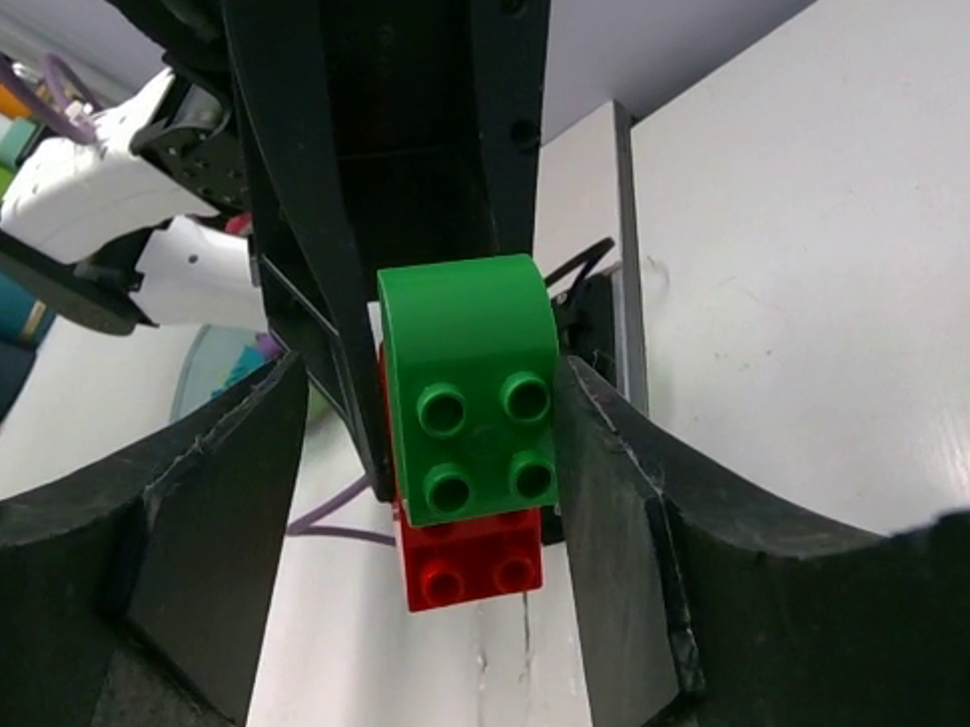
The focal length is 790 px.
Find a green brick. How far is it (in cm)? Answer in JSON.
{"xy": [472, 344], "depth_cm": 14.8}
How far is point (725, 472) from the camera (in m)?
0.088
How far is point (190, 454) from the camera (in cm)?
9.3
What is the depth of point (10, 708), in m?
0.058
